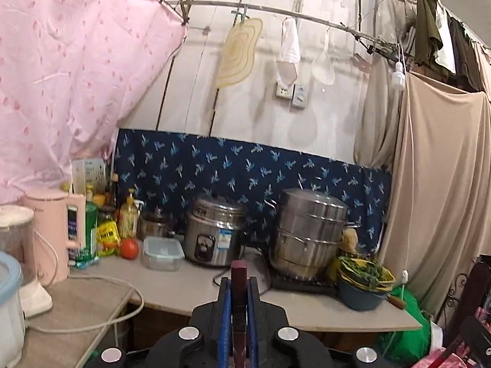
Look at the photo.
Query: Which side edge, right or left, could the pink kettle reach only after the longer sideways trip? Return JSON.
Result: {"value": "right"}
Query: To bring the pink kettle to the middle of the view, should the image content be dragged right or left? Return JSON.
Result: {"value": "right"}
